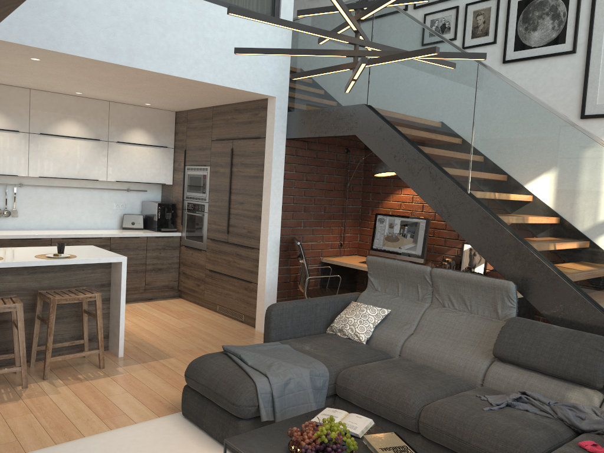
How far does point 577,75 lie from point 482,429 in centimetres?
322

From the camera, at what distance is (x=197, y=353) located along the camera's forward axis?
15.1 ft

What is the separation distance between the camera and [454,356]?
3.43 metres

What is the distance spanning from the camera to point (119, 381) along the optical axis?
153 inches

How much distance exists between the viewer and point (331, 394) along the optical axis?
129 inches

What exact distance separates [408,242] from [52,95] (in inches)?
166

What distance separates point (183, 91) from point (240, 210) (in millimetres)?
1365

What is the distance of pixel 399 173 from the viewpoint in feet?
14.0

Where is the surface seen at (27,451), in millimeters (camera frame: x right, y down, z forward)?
(-1483, 1215, 2825)

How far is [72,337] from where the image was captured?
4.34 m

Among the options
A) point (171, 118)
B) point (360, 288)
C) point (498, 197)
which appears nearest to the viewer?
point (498, 197)

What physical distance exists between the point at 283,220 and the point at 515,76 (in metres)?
2.59

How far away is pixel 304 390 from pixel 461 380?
0.97 meters

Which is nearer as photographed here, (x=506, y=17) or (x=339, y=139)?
(x=506, y=17)

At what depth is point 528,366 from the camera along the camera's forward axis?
308 centimetres

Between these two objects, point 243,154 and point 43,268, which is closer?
point 43,268

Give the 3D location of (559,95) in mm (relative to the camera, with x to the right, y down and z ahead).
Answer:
(2205, -1124, 4479)

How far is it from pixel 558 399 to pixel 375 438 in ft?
3.88

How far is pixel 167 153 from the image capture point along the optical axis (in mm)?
6748

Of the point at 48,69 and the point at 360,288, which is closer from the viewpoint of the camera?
the point at 48,69

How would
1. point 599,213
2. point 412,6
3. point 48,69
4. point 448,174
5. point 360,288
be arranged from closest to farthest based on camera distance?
1. point 599,213
2. point 448,174
3. point 48,69
4. point 412,6
5. point 360,288

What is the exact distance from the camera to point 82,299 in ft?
13.0

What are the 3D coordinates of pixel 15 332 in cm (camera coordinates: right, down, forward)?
(-211, 78, 385)
